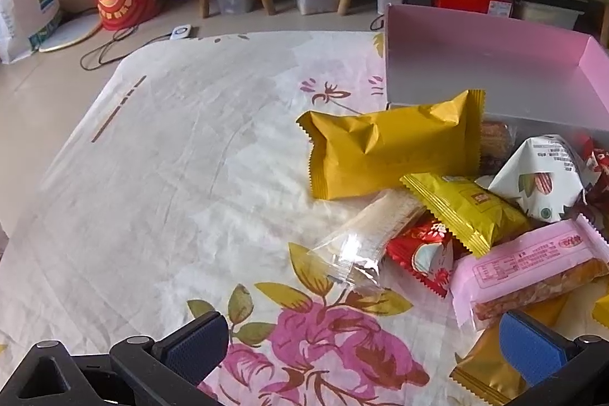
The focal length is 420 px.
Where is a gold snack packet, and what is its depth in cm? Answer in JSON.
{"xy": [360, 156], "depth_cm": 25.5}
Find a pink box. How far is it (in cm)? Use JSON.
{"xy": [549, 80], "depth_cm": 41.9}
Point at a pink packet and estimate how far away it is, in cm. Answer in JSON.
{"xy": [555, 259], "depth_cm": 22.0}
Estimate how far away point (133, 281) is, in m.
0.254
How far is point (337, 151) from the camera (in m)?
0.258
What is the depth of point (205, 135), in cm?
34.5
